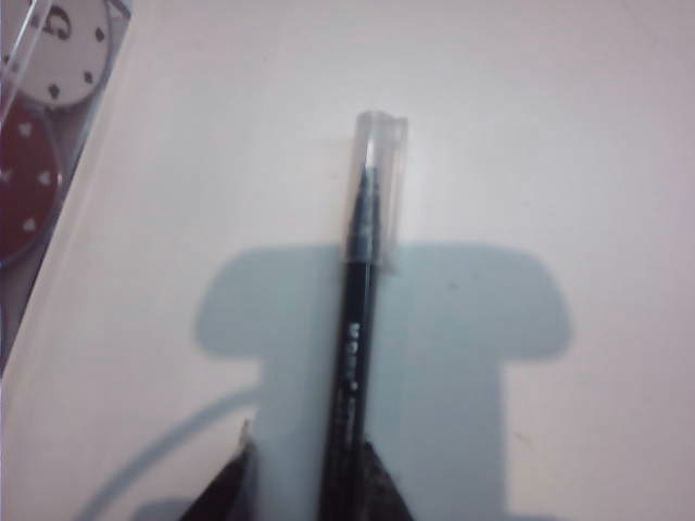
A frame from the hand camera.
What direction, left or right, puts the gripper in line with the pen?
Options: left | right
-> right
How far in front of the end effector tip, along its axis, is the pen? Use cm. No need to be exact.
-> 6 centimeters
